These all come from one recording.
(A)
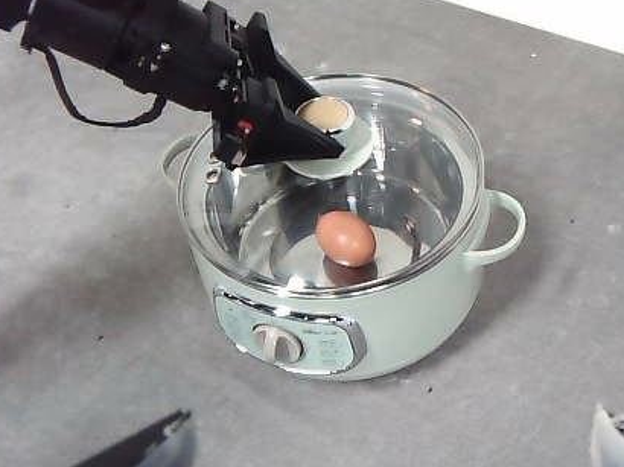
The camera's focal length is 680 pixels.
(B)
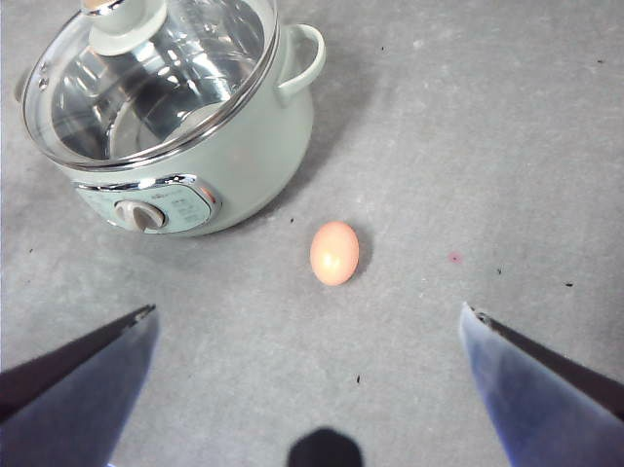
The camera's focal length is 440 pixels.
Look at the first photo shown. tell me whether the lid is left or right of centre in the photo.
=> right
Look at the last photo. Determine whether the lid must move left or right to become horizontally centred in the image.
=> right
